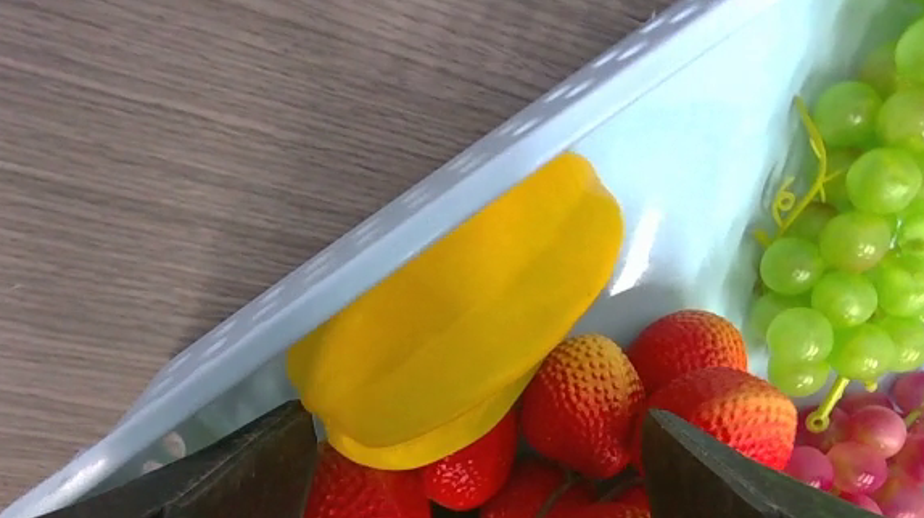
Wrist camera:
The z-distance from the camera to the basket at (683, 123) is 18.9 cm.
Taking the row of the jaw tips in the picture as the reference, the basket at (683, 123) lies above it.
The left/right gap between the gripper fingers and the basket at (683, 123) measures 6.1 cm right.
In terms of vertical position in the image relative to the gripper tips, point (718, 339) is further up.
